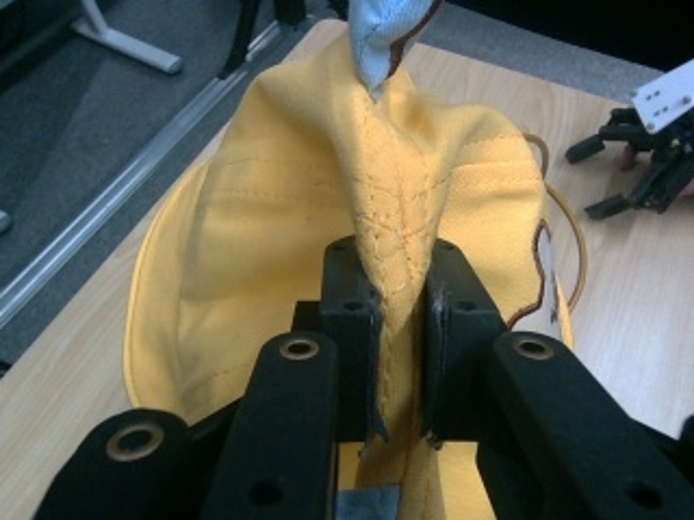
please estimate depth for pixel x=300, y=384
[A] 39 millimetres
[B] 65 millimetres
[C] 23 millimetres
[D] 109 millimetres
[B]
How far off is the cap located at x=319, y=217 from whoever took this picture?
[A] 207 millimetres
[B] 144 millimetres
[B]
How far are the cap located at x=319, y=217 and pixel x=376, y=280 from each other?
[A] 57 millimetres
[B] 15 millimetres
[C] 8 millimetres
[D] 29 millimetres
[A]
Is pixel x=157, y=124 located more distant from the camera compared to pixel x=675, y=139?
[A] Yes
[B] No
[A]
What's the camera's distance to pixel x=669, y=293?
[A] 260 millimetres
[B] 481 millimetres
[C] 140 millimetres
[D] 76 millimetres
[B]
does pixel x=243, y=85 exceed 3000 millimetres in distance from the camera
[A] Yes
[B] No
[B]
Depth-wise, pixel x=376, y=280 or pixel x=512, y=371: which comes first?
[A] pixel x=376, y=280
[B] pixel x=512, y=371
[B]
